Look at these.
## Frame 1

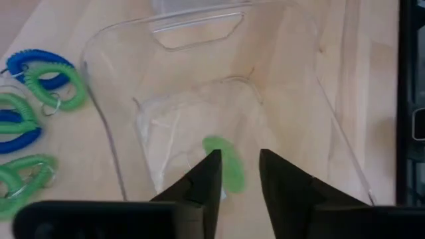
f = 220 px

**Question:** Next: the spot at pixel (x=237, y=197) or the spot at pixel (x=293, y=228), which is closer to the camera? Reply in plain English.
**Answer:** Of the two, the spot at pixel (x=237, y=197) and the spot at pixel (x=293, y=228), the one nearest the camera is the spot at pixel (x=293, y=228).

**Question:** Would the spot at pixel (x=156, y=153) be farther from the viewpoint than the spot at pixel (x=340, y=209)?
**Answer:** Yep

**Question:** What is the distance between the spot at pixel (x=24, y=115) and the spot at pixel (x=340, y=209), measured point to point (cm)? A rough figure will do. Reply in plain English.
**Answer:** In the real scene, the spot at pixel (x=24, y=115) and the spot at pixel (x=340, y=209) are separated by 26 cm, point to point.

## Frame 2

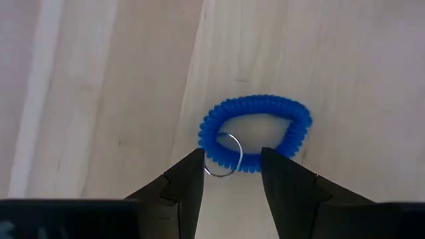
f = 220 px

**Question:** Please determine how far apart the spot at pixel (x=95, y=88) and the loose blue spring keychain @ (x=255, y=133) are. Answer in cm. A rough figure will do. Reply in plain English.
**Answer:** The direct distance between the spot at pixel (x=95, y=88) and the loose blue spring keychain @ (x=255, y=133) works out to 10 cm.

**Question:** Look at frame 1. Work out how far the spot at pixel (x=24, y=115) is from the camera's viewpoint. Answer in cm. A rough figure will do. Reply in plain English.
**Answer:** Looking through the camera, the spot at pixel (x=24, y=115) is about 20 cm away.

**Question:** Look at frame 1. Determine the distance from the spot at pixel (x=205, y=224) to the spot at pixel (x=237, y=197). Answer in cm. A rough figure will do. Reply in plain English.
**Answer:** The segment joining the spot at pixel (x=205, y=224) and the spot at pixel (x=237, y=197) has a length of 16 cm.

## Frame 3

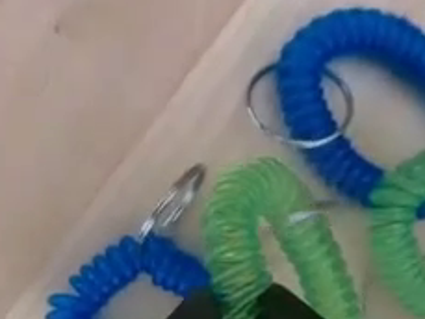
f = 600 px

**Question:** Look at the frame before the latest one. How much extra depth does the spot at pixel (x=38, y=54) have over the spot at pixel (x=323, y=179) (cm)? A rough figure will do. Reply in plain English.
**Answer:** The additional distance from the camera to the spot at pixel (x=38, y=54), beyond the spot at pixel (x=323, y=179), is 6 cm.

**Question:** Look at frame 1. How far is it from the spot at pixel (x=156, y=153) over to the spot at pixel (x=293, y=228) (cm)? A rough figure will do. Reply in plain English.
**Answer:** From the spot at pixel (x=156, y=153) to the spot at pixel (x=293, y=228) it is 18 cm.

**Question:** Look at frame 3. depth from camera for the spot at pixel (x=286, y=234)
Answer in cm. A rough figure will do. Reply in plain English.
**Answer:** The camera sees the spot at pixel (x=286, y=234) at a depth of 13 cm.

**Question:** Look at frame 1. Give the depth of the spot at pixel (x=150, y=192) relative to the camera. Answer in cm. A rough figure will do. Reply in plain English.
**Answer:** The distance between the lens and the spot at pixel (x=150, y=192) is 21 cm.

